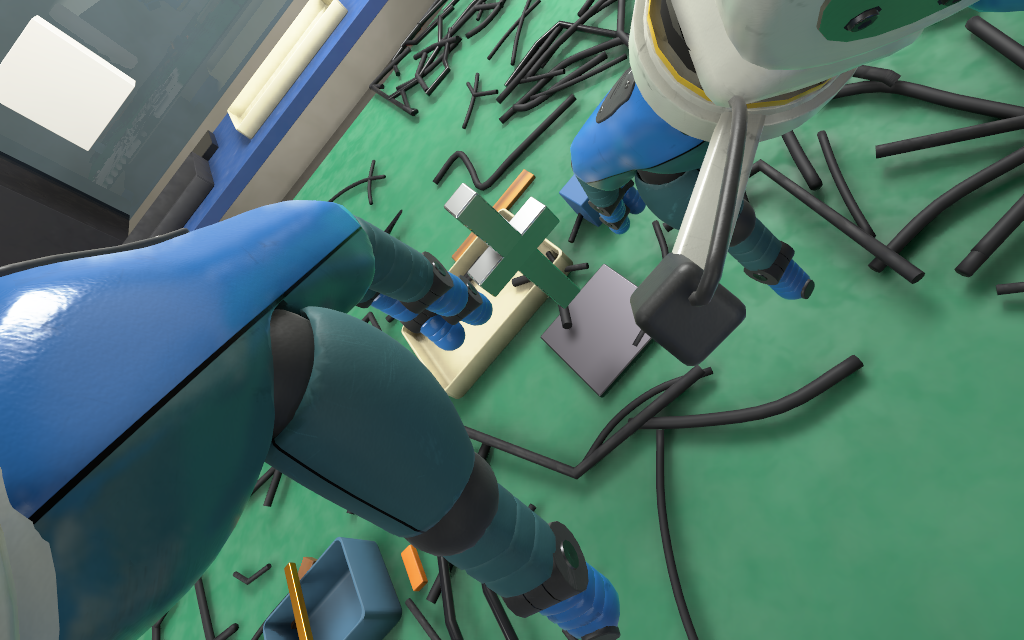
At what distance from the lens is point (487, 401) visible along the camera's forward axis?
2.123ft

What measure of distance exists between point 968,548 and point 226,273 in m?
0.470

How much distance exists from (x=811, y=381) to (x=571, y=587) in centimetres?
40.8

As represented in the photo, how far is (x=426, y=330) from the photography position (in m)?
0.209

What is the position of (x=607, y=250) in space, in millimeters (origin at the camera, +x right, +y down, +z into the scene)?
(120, -87, 634)

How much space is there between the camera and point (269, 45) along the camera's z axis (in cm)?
301.5

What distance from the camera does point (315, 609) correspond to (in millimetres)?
666

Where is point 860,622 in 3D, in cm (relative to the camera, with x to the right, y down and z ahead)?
(24.7, 21.5, 35.9)

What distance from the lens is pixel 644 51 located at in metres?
0.147

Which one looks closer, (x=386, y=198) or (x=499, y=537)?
(x=499, y=537)

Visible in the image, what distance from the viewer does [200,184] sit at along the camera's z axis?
75.34 inches

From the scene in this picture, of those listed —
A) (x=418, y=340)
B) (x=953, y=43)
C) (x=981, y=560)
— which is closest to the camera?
(x=981, y=560)

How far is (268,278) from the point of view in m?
0.084

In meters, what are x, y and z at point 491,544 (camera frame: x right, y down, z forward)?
(-0.004, 0.047, 0.105)

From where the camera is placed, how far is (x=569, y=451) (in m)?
0.549

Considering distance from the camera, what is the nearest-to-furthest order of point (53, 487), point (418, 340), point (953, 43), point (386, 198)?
point (53, 487) < point (953, 43) < point (418, 340) < point (386, 198)

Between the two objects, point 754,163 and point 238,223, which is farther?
point 754,163

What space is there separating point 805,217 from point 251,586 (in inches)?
35.39

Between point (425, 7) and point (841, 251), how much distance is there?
3600mm

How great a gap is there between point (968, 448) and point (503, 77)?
34.64 inches

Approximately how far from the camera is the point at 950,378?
1.263 feet

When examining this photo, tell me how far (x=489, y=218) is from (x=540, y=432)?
278 mm

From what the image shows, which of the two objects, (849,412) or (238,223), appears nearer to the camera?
(238,223)
